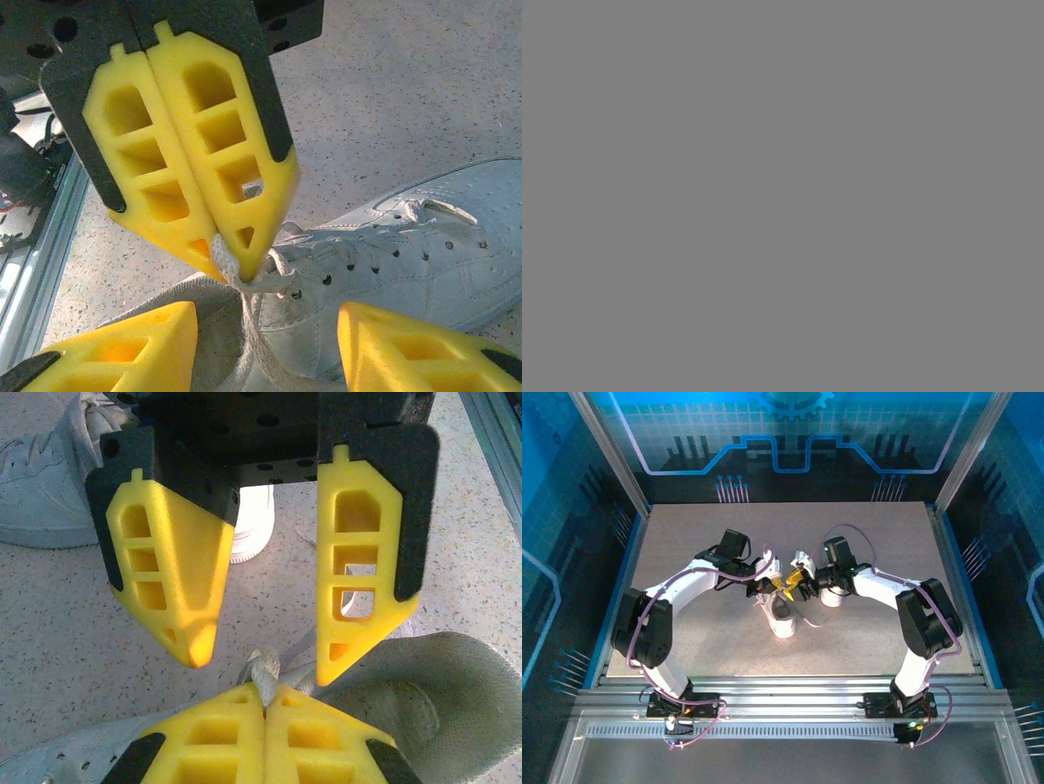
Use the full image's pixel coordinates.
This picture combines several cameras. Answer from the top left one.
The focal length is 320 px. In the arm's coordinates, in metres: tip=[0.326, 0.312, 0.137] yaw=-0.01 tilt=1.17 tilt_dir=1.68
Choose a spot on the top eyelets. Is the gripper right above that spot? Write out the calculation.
Top eyelets: at (326, 280)
Where the gripper would land: (291, 349)
Gap right in the picture: about 0.017 m
Gap up in the picture: about 0.025 m
Picture right, in the arm's axes = (cos(yaw), sin(yaw)) = (cos(-0.01), sin(-0.01)) = (1.000, -0.010)
Picture up, in the arm's axes = (-sin(yaw), cos(yaw)) = (0.010, 1.000)
Move = gap right * picture right + gap up * picture up = 0.017 * (1.000, -0.010) + 0.025 * (0.010, 1.000) = (0.017, 0.025) m
Goal = tip + move = (0.326, 0.312) + (0.017, 0.025) = (0.343, 0.337) m
Distance to move = sqrt(0.017^2 + 0.025^2) = 0.030 m
Lined up (within 0.02 m)? 0.030 >= 0.02, so no
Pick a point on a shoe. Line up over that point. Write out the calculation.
Shoe: at (408, 246)
Where the gripper would land: (291, 349)
Gap right in the picture: about 0.055 m
Gap up in the picture: about 0.044 m
Picture right, in the arm's axes = (cos(yaw), sin(yaw)) = (cos(-0.01), sin(-0.01)) = (1.000, -0.010)
Picture up, in the arm's axes = (-sin(yaw), cos(yaw)) = (0.010, 1.000)
Move = gap right * picture right + gap up * picture up = 0.055 * (1.000, -0.010) + 0.044 * (0.010, 1.000) = (0.055, 0.043) m
Goal = tip + move = (0.326, 0.312) + (0.055, 0.043) = (0.381, 0.355) m
Distance to move = sqrt(0.055^2 + 0.043^2) = 0.070 m
Lined up before moving (within 0.02 m)? 0.070 >= 0.02, so no
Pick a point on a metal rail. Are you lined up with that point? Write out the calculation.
Metal rail: at (51, 246)
Where the gripper would land: (291, 349)
Gap right in the picture: about -0.273 m
Gap up in the picture: about 0.144 m
Picture right, in the arm's axes = (cos(yaw), sin(yaw)) = (cos(-0.01), sin(-0.01)) = (1.000, -0.010)
Picture up, in the arm's axes = (-sin(yaw), cos(yaw)) = (0.010, 1.000)
Move = gap right * picture right + gap up * picture up = -0.273 * (1.000, -0.010) + 0.144 * (0.010, 1.000) = (-0.272, 0.147) m
Goal = tip + move = (0.326, 0.312) + (-0.272, 0.147) = (0.054, 0.459) m
Distance to move = sqrt((-0.272)^2 + 0.147^2) = 0.309 m
Lined up (within 0.02 m)? 0.309 >= 0.02, so no
